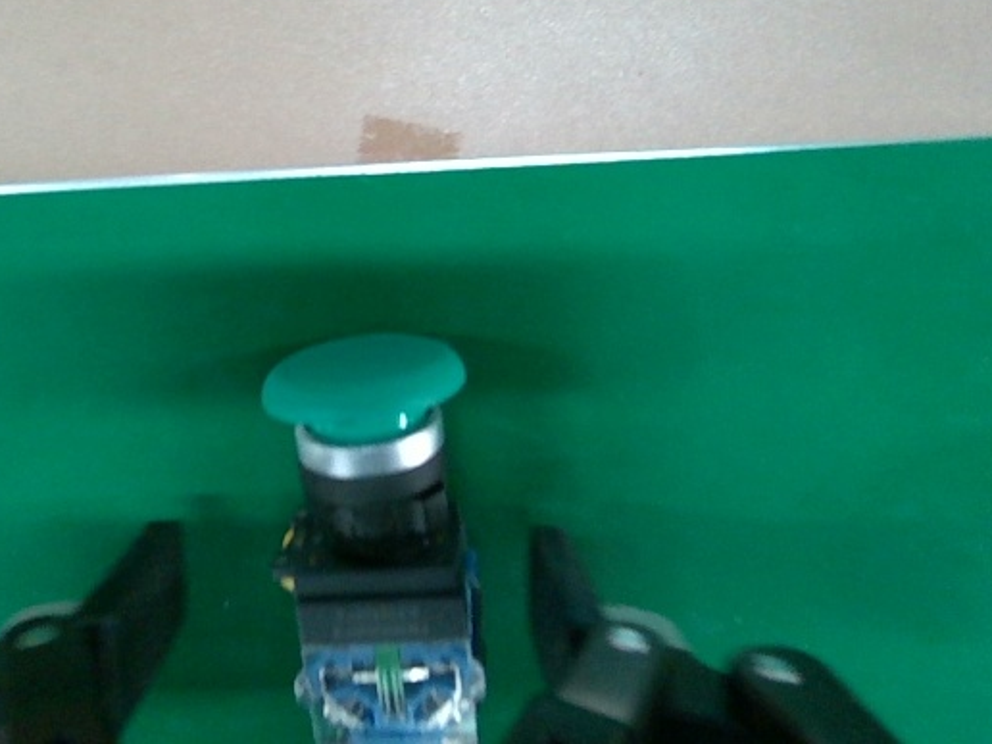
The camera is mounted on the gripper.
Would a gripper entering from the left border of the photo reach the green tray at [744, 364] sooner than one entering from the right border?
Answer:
no
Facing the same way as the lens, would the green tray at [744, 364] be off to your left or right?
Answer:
right
